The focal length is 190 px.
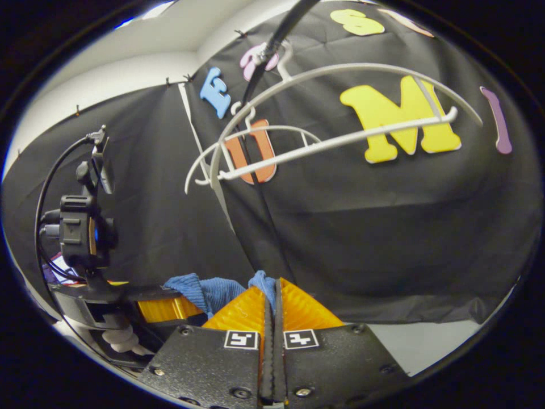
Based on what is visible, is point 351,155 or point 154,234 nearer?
point 351,155

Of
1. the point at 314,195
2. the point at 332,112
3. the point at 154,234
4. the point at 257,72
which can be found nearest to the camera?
the point at 257,72

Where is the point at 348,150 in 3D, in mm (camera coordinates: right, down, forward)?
(245, -199, 523)

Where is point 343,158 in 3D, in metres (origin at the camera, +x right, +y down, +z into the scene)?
(0.230, -0.170, 0.543)

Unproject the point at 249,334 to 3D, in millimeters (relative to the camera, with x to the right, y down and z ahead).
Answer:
(-10, 66, 61)

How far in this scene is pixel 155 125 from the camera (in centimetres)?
82.7

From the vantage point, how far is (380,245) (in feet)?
1.800

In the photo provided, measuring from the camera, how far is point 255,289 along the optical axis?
11.7 cm

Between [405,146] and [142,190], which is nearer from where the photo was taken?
[405,146]

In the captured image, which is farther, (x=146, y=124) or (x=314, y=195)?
(x=146, y=124)

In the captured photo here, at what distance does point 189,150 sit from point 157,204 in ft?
1.283

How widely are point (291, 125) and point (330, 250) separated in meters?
0.572

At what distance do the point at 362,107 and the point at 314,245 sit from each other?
61.6 cm

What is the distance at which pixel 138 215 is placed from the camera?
954mm

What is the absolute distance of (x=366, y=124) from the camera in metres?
0.453

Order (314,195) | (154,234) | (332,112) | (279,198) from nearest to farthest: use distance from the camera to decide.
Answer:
(332,112) < (314,195) < (279,198) < (154,234)

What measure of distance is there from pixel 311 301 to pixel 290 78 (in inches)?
9.61

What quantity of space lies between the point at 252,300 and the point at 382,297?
81.3 centimetres

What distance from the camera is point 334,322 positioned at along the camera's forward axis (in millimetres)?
73

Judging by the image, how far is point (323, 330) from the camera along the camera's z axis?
6.1 centimetres

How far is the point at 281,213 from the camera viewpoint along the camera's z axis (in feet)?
2.530

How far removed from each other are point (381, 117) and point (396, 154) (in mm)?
134

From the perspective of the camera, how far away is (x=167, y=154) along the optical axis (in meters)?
0.821
